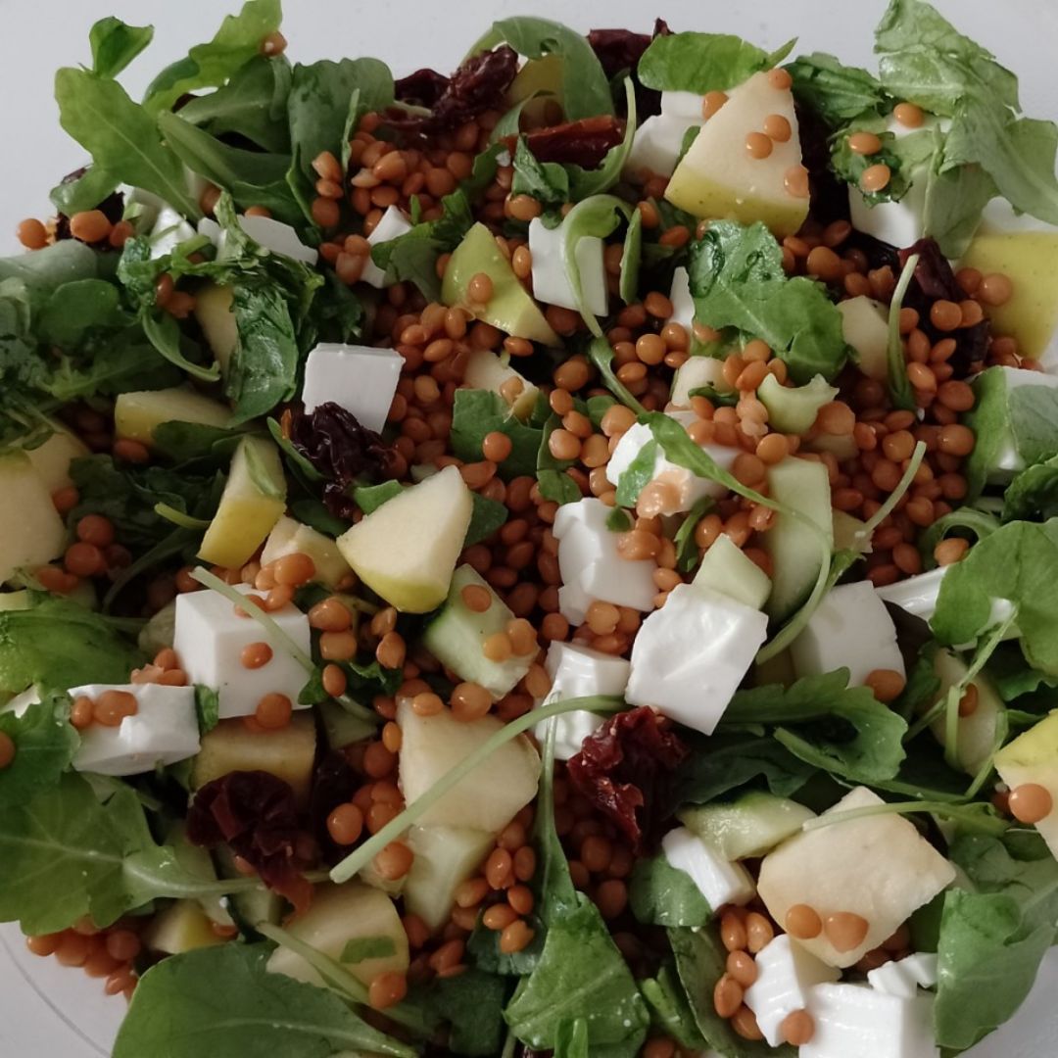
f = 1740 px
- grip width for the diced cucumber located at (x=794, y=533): 1.1 cm.
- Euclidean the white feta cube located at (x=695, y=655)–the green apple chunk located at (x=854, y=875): 4.1 cm.
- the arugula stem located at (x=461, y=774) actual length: 5.1 cm.
